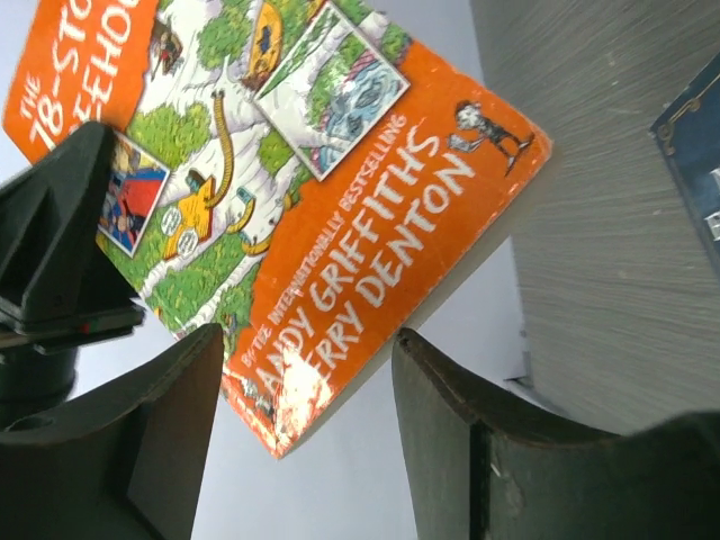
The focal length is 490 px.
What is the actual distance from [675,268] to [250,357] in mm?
323

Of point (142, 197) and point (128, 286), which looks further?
point (128, 286)

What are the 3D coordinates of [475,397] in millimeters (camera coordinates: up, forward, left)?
(-23, 90, -21)

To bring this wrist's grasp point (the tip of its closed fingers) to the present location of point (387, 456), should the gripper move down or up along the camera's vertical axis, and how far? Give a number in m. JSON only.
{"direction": "down", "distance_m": 0.256}

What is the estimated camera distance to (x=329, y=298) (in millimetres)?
148

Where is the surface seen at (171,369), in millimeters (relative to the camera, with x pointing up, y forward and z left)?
(-22, 101, 41)

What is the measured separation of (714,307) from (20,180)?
0.397 meters

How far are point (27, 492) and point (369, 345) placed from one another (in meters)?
0.103

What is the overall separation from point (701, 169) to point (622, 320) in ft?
0.635

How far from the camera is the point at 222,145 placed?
16.0 centimetres

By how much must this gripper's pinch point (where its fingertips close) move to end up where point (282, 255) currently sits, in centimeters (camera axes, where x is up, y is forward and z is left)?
(2.4, 0.6, 0.8)

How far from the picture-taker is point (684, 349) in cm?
36.3

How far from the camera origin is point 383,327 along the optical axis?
0.142 meters

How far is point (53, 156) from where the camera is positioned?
183 mm

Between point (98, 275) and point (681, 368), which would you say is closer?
point (98, 275)

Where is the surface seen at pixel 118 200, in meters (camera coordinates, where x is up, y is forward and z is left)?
(0.027, 0.184, 0.095)

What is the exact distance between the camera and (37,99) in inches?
7.74

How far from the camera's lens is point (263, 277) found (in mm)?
158

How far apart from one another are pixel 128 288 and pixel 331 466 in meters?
0.571

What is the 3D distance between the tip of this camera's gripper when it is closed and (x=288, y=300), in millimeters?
13

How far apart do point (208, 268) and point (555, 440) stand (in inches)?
5.16

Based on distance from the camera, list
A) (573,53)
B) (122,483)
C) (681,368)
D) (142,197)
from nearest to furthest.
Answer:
(122,483), (142,197), (681,368), (573,53)

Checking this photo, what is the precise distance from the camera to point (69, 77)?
18.8cm

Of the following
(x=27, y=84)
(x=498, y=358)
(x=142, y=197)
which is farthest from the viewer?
(x=498, y=358)

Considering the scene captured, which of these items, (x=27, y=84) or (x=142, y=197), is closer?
(x=142, y=197)

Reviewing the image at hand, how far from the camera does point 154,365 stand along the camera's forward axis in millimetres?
103

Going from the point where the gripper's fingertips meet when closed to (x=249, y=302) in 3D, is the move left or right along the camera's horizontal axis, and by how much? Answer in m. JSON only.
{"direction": "left", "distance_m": 0.020}
